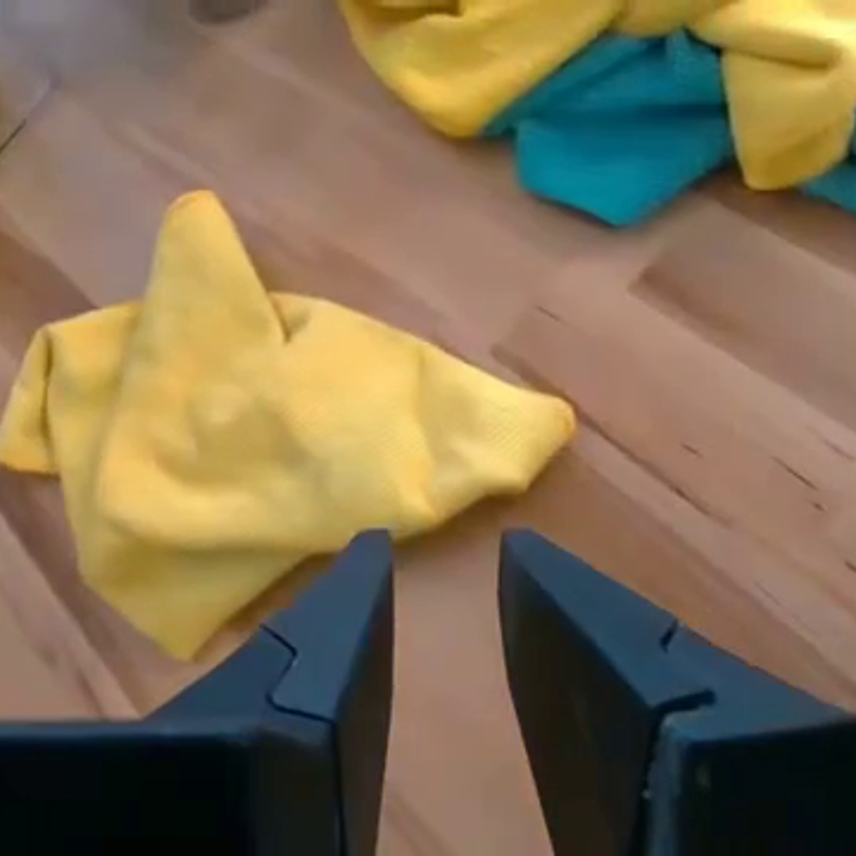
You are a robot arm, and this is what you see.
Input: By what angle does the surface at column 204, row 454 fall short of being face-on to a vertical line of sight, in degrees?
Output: 15°
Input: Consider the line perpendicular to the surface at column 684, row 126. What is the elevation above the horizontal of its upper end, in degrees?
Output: 71°
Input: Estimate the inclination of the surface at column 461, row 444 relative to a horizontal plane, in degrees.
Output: 11°
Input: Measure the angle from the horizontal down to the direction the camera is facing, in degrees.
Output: 64°
